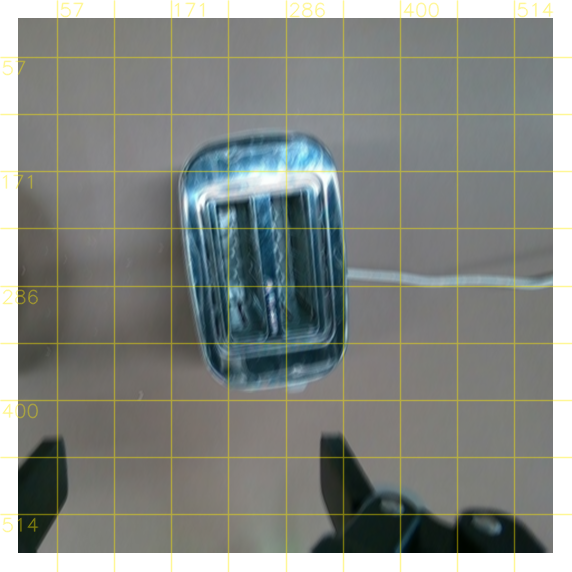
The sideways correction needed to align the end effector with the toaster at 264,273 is 5.5 cm to the right.
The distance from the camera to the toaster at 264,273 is 42.5 cm.
